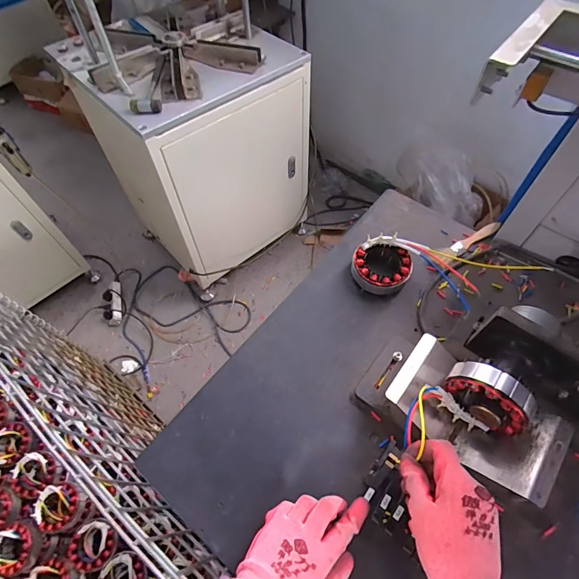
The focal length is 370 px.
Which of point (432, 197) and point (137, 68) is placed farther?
point (432, 197)

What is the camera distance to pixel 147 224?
1.460 meters

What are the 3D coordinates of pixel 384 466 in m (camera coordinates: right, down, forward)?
(0.107, 0.199, 0.410)

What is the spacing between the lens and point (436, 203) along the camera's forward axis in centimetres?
124.0

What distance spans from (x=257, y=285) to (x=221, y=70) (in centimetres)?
77.3

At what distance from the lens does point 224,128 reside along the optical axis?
100.0 cm

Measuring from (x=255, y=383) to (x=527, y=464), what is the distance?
320 mm

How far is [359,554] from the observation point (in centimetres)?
38.3

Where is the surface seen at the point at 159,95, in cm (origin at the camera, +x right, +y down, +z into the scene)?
(-32.1, -47.8, 90.2)

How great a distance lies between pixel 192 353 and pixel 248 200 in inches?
23.18

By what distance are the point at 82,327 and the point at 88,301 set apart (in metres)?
0.153

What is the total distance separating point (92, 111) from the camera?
110.7cm

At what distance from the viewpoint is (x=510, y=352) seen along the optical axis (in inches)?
15.84

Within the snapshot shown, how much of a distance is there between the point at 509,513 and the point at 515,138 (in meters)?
1.192

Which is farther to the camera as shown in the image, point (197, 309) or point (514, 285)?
point (197, 309)

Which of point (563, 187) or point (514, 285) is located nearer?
point (563, 187)

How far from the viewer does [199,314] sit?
1.422m

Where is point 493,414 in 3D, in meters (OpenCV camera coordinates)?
(0.211, 0.129, 0.377)

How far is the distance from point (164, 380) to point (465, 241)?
107.4 cm

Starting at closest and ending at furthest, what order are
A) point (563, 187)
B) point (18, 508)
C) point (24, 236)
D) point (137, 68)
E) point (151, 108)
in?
point (563, 187)
point (18, 508)
point (151, 108)
point (137, 68)
point (24, 236)

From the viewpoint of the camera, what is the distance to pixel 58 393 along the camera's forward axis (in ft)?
2.110

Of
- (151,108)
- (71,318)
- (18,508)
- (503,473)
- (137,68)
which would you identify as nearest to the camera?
(503,473)

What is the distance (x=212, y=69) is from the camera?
98.2cm
